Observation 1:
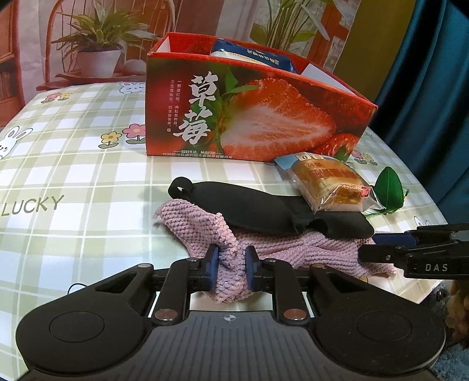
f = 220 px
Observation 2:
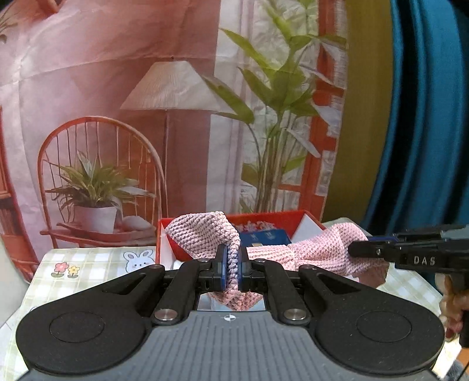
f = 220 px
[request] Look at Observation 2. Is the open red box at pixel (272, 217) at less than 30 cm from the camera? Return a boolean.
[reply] False
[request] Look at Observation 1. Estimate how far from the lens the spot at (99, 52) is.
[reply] It's roughly 43.0 cm from the lens.
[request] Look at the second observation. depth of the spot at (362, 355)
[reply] Depth: 3.8 cm.
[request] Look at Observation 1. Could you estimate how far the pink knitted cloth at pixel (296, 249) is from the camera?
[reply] Maybe 17.1 cm.
